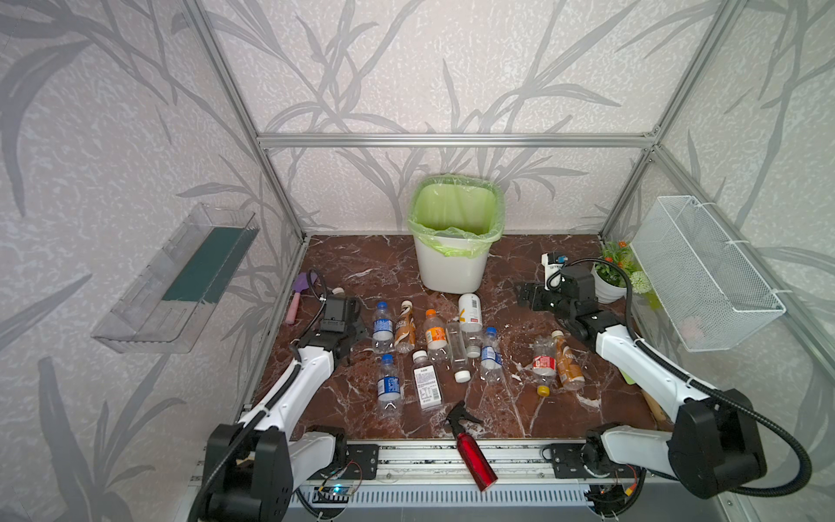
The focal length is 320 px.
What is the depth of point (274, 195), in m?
1.097
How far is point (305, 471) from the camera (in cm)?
54.1
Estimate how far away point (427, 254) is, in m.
0.884
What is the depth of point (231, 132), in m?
0.883
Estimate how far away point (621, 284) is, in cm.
96.1
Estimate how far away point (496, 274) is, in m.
1.123
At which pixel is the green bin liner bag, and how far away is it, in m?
(460, 216), 1.063 m
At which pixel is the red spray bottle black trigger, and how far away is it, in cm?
(480, 470), 71.5 cm
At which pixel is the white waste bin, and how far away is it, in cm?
(440, 271), 97.5 cm
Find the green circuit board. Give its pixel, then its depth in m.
(342, 491), 0.707 m
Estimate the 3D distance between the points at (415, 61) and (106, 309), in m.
0.837
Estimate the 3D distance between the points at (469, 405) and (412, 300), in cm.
36.0
